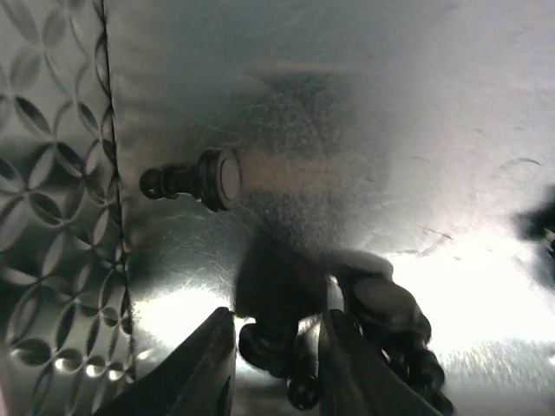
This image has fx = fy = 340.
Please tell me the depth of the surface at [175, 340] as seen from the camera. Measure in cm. Its depth is about 10.6 cm.
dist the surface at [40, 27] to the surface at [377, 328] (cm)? I get 9.8 cm.
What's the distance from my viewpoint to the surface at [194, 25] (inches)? I'd estimate 3.3 in.
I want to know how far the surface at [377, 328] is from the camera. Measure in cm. 8.6 cm, roughly.
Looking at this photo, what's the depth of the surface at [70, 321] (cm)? Looks like 7.5 cm.
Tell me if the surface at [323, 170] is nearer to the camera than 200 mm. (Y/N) Y.
